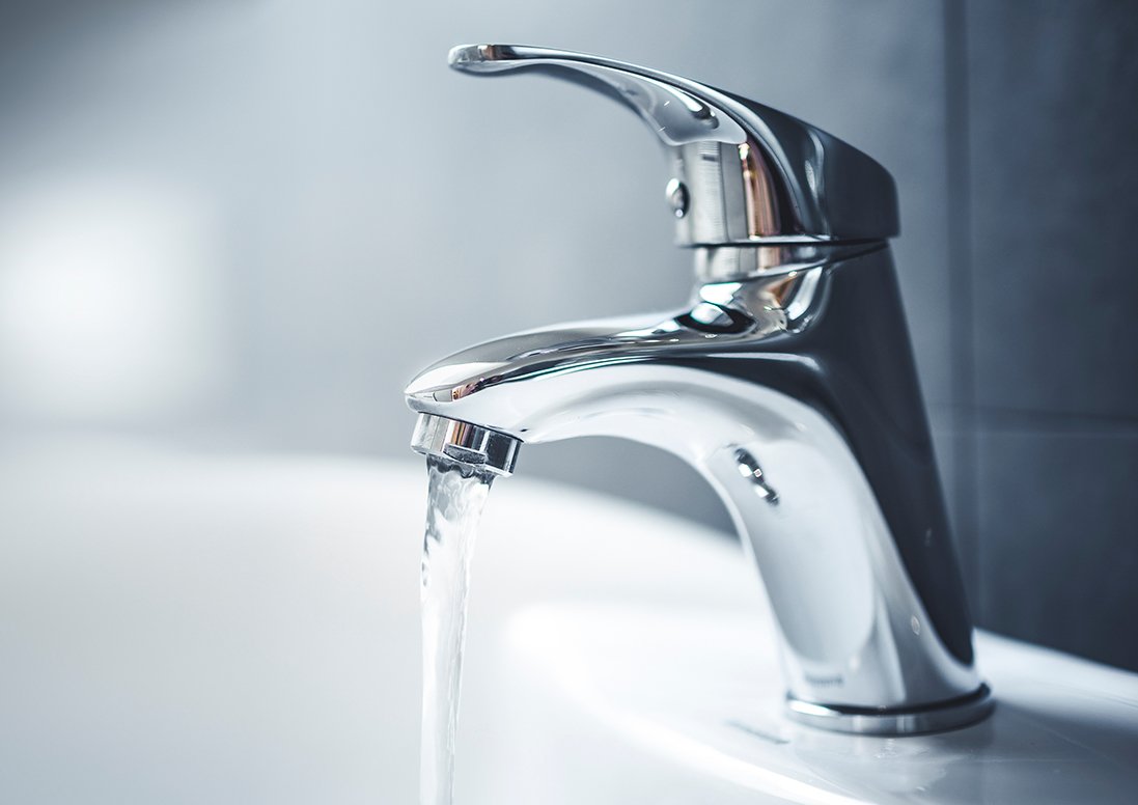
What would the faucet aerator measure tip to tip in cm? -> 2.3 centimeters
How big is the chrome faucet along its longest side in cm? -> 18.6 centimeters
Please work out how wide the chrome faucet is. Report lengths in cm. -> 10.5 centimeters
